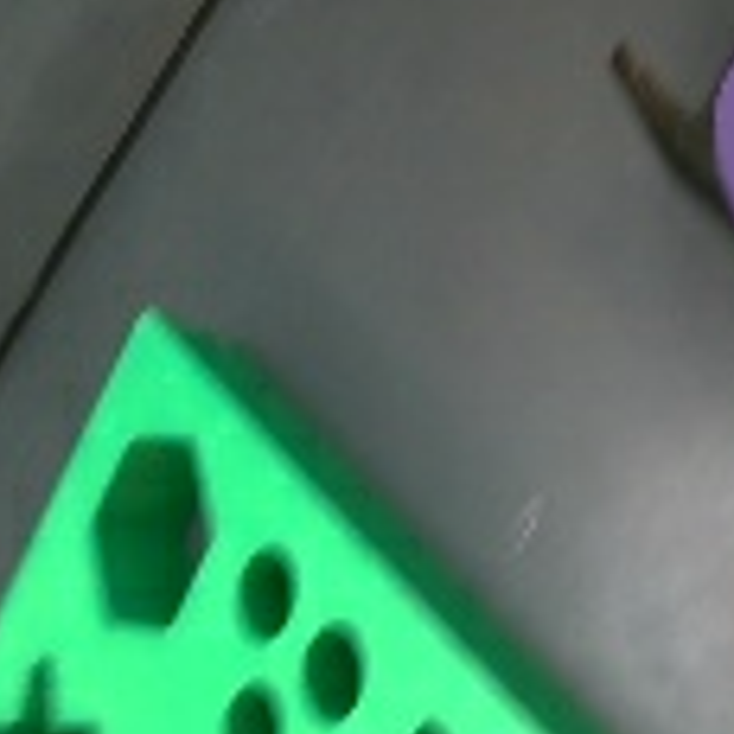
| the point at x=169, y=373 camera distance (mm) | 368 |
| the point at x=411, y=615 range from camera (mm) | 307 |
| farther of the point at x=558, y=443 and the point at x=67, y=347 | point at x=67, y=347 |
